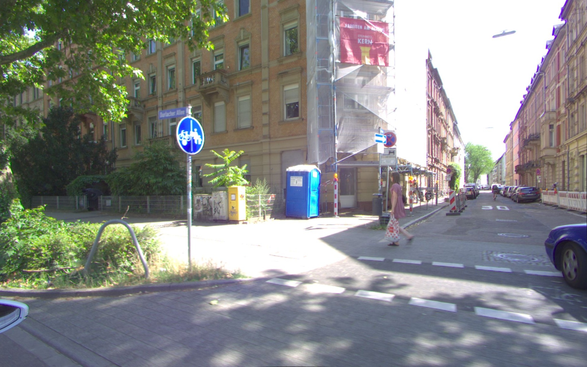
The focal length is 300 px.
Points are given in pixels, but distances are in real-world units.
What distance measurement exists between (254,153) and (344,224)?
31.4 ft

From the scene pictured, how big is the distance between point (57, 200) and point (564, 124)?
4532 centimetres

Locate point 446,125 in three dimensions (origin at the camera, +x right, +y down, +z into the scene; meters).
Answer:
(27.08, -10.84, 53.21)

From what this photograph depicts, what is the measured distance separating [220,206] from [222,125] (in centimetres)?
1068

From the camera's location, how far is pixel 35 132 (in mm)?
20558

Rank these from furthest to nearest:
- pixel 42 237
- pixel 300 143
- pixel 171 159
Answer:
pixel 300 143 → pixel 171 159 → pixel 42 237

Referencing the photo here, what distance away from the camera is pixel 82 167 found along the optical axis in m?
21.9

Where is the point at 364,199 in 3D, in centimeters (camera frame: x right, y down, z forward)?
(398, 57, 1693)

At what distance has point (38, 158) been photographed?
21231 mm

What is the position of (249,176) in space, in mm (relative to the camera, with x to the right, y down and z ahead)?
(-2919, -788, 19605)

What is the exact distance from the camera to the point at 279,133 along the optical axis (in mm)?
17699

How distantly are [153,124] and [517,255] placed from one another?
84.3 ft

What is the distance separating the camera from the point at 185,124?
4.92 m

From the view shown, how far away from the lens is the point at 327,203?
16376 mm

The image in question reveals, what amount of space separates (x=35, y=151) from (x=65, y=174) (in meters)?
2.32

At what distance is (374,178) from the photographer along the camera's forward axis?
17031 mm

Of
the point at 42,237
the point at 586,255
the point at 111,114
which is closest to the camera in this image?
the point at 586,255

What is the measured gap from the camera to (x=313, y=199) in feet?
43.1

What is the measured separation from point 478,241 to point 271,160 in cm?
1213

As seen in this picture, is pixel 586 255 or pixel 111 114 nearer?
pixel 586 255

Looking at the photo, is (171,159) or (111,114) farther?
(171,159)

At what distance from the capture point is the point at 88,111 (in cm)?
1126

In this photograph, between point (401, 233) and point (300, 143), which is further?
point (300, 143)
